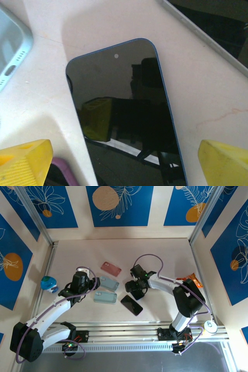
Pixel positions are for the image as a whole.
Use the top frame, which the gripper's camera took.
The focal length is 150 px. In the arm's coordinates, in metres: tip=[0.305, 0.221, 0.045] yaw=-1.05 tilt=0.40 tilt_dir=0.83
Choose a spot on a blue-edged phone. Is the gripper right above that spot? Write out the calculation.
Blue-edged phone: pixel (124, 116)
Spot straight below the gripper: (129, 133)
Gap right in the picture ≈ -0.004 m
Gap up in the picture ≈ 0.014 m
Picture right, in the arm's axes = (cos(yaw), sin(yaw)) = (cos(-1.05), sin(-1.05)) = (0.498, -0.867)
Picture up, in the arm's axes = (-sin(yaw), cos(yaw)) = (0.867, 0.498)
Move = gap right * picture right + gap up * picture up = -0.004 * (0.498, -0.867) + 0.014 * (0.867, 0.498) = (0.010, 0.010) m
Target = tip + move = (0.305, 0.221) + (0.010, 0.010) = (0.315, 0.231) m
Length of the move = sqrt(0.010^2 + 0.010^2) = 0.014 m
Lined up (within 0.02 m)? 0.014 < 0.02, so yes
